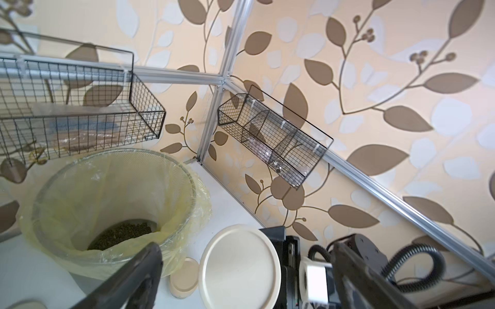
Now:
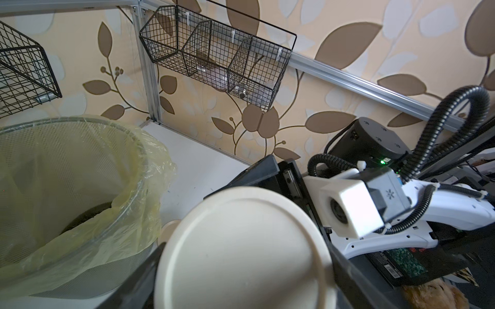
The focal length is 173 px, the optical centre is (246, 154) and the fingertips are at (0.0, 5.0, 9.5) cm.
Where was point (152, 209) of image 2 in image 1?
[184, 243]
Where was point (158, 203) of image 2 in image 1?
[188, 239]
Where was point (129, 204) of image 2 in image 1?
[175, 234]
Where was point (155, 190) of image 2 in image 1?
[192, 228]
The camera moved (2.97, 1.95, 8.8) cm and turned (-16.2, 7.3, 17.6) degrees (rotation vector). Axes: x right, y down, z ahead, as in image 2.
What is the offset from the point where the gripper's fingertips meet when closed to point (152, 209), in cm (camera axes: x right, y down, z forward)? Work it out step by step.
Same point in image 1: (184, 243)
Lens distortion: small
Corrected for the turn = (184, 243) rotated by (16.2, -7.3, -17.6) degrees = (188, 207)
Shift in x = 188 - 152 = 36 px
Pixels from centre = 188 - 246 = -58 px
Depth = (focal length * move right - pixels from centre * move ahead) / shift = (173 * 2.97 - (-58) * 8.8) / 36 = (513.81 - (-510.4)) / 36 = 1024.21 / 36 = 28.5 cm
Right of the camera ~ -15.6 cm
Down from the camera ~ 8.6 cm
From the fingertips = (right, down, depth) - fingertips = (-15.6, 8.6, 28.5) - (0.0, 5.0, 9.5) = (-15.6, 3.6, 19.0) cm
Between the fingers? no
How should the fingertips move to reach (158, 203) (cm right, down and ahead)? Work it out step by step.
Same point in image 1: (188, 239)
Lens distortion: small
Corrected for the turn = (188, 239) rotated by (16.2, -7.3, -17.6) degrees = (190, 203)
Shift in x = 190 - 158 = 32 px
Pixels from centre = 190 - 246 = -56 px
Depth = (focal length * move right - pixels from centre * move ahead) / shift = (173 * 2.97 - (-56) * 8.8) / 32 = (513.81 - (-492.8)) / 32 = 1006.61 / 32 = 31.5 cm
Right of the camera ~ -16.1 cm
Down from the camera ~ 8.5 cm
From the fingertips = (right, down, depth) - fingertips = (-16.1, 8.5, 31.5) - (0.0, 5.0, 9.5) = (-16.1, 3.5, 22.0) cm
Between the fingers? no
